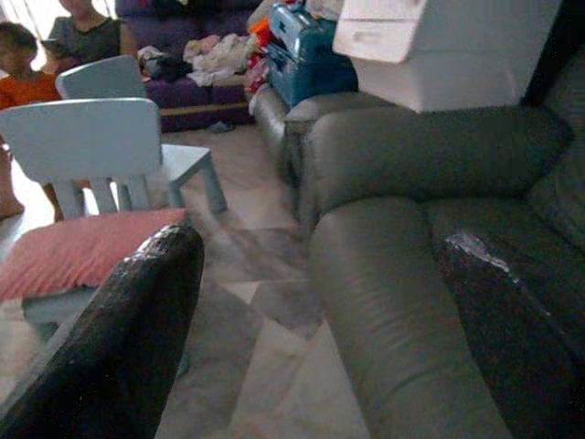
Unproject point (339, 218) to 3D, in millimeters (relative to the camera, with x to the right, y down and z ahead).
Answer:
(95, 5, 769)

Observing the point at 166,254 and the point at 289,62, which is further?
the point at 289,62

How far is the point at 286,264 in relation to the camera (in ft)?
4.236

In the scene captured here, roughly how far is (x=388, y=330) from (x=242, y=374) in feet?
1.774

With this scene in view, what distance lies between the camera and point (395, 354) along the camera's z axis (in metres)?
0.516

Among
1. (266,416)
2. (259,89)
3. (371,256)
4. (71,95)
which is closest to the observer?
(371,256)

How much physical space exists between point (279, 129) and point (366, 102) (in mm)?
347

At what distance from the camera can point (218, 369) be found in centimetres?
96.8

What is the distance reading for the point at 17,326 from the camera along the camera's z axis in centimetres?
111.6

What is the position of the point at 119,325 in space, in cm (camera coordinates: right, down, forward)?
(-2.8, 1.8, 6.1)

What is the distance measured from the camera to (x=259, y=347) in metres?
1.019

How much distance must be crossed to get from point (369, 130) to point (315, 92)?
0.381m

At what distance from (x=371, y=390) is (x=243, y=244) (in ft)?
3.025

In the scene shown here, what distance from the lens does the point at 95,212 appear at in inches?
51.62

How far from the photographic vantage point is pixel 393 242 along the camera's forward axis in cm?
68.7

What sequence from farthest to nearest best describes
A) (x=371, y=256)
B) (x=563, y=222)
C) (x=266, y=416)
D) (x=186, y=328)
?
1. (x=266, y=416)
2. (x=563, y=222)
3. (x=371, y=256)
4. (x=186, y=328)

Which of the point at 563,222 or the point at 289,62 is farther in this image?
the point at 289,62

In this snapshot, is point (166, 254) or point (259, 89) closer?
point (166, 254)

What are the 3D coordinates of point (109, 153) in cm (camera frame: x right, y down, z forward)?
(-44.1, -15.1, 90.2)

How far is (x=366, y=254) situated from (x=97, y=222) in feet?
2.140

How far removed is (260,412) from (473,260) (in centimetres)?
91.5

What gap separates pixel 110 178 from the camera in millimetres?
953

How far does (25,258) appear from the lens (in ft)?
2.747
